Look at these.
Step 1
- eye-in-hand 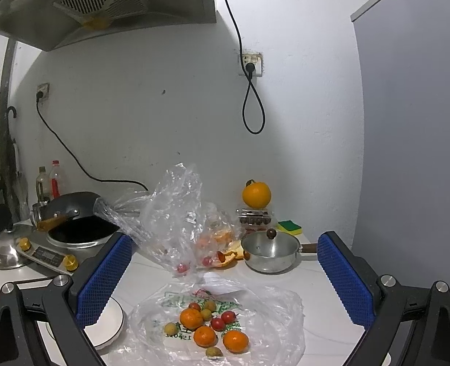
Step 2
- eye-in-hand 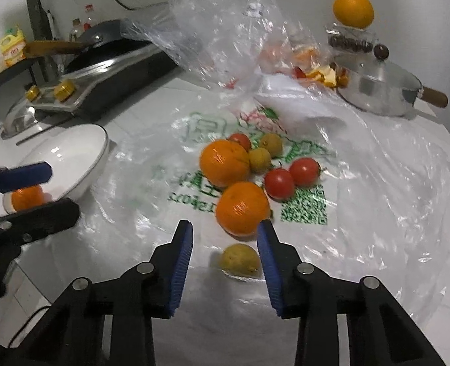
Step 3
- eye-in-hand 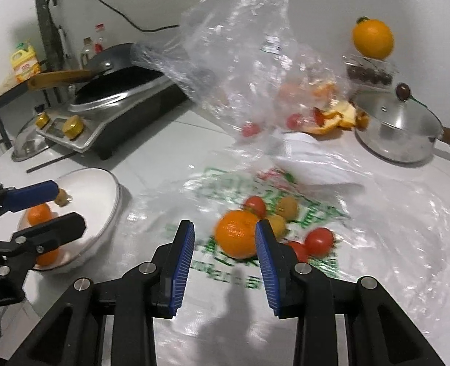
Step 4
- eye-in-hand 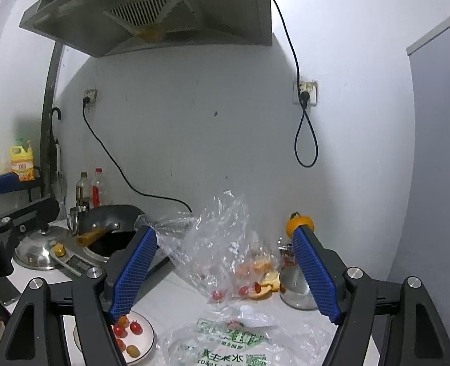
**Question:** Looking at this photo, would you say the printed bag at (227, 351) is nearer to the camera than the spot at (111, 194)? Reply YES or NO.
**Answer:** YES.

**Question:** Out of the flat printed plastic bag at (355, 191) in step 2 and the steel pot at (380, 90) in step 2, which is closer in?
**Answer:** The flat printed plastic bag.

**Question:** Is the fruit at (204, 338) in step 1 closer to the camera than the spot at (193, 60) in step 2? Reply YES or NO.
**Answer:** YES.

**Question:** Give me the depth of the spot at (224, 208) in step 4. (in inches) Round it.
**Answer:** About 24 inches.

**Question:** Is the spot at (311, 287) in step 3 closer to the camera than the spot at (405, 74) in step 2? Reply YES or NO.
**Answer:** YES.

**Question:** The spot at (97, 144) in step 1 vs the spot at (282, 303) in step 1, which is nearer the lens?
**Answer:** The spot at (282, 303) in step 1.

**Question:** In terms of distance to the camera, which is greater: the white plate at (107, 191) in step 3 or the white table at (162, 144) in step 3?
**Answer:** The white table.

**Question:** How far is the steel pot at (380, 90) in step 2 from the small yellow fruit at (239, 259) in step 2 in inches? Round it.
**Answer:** About 12 inches.

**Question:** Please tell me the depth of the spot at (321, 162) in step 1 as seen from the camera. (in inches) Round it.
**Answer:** About 33 inches.

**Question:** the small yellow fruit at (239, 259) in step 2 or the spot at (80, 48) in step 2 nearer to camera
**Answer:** The small yellow fruit at (239, 259) in step 2.

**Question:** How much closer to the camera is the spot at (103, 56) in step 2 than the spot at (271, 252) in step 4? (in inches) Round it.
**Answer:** 16 inches.

